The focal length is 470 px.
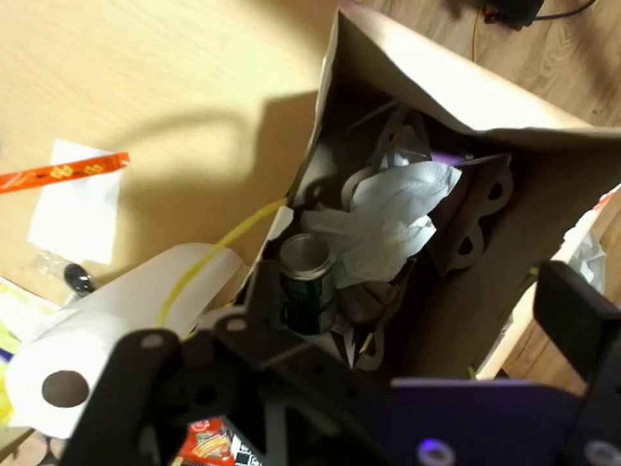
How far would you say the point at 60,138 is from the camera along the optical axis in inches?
26.61

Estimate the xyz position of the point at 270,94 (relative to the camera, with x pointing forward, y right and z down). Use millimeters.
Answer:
(642, -53, -186)

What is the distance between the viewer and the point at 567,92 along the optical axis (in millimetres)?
1334

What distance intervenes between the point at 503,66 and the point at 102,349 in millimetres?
1294

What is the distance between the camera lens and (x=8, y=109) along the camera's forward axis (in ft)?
2.209

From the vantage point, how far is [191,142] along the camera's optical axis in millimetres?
663

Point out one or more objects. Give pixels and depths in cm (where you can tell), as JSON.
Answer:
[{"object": "pale wooden table", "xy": [196, 65], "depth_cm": 64.3}, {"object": "small dark green cylindrical can", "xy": [309, 299]}, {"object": "narrow orange packet", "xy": [44, 177], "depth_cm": 68.8}]

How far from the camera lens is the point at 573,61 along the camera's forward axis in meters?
1.316

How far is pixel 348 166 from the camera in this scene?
0.639 m

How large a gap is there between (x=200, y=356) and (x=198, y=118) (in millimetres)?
589

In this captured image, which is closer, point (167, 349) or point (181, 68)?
point (167, 349)

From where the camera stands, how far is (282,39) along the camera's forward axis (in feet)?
2.057

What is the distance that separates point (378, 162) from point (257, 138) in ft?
0.782

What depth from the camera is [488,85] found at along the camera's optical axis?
0.620 m

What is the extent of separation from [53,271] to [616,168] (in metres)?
0.723

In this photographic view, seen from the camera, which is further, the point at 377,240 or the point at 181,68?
the point at 181,68

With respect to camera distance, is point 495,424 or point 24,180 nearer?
point 495,424

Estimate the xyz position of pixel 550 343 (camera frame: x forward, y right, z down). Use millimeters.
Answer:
(1565, 800, 368)
